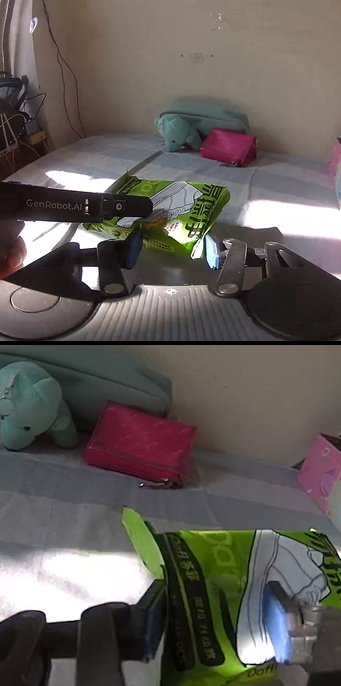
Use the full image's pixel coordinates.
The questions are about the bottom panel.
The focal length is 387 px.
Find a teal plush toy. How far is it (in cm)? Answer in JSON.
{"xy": [29, 405], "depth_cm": 27.9}
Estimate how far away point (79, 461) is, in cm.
33.6
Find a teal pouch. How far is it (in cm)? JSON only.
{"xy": [81, 368], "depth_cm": 33.5}
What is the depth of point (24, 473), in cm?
28.5
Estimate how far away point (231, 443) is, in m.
0.482
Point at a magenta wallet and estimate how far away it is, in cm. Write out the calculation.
Position in the image: (143, 443)
Edges: (93, 431), (188, 459)
Span in pixels = √((188 − 93)² + (459 − 431)²) = 99 px
True span ≈ 9.2 cm
Depth = focal length × true span / span in pixels = 387 × 9.2 / 99 = 36.0 cm
